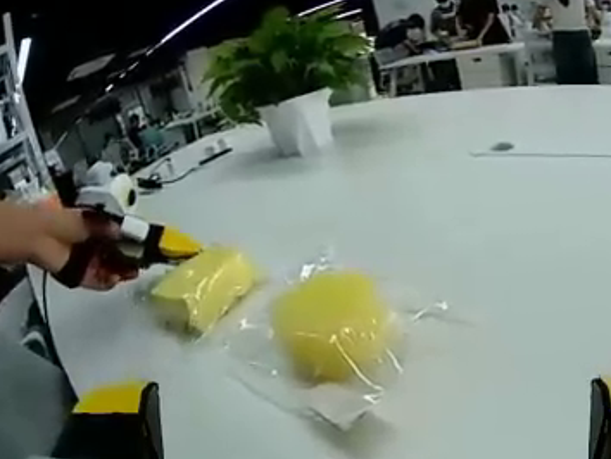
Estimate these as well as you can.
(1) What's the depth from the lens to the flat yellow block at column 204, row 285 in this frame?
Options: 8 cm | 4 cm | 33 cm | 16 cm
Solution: 33 cm
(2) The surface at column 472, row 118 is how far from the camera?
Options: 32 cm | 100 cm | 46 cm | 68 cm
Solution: 68 cm
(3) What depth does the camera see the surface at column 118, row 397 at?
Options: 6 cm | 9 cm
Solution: 9 cm
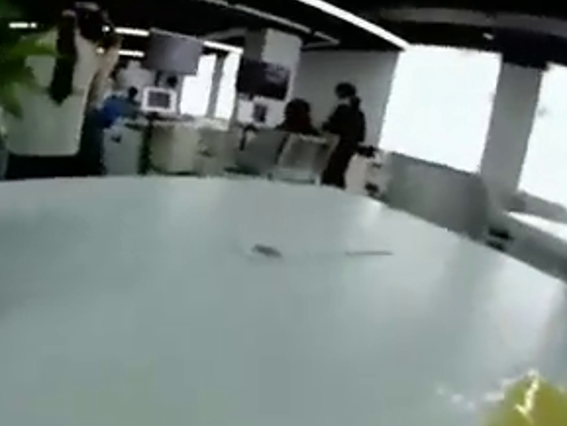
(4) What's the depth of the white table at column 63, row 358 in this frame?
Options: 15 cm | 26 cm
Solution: 26 cm
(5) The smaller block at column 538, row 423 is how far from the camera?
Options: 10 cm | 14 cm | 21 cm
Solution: 21 cm
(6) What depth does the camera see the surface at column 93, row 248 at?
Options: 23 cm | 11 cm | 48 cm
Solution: 48 cm
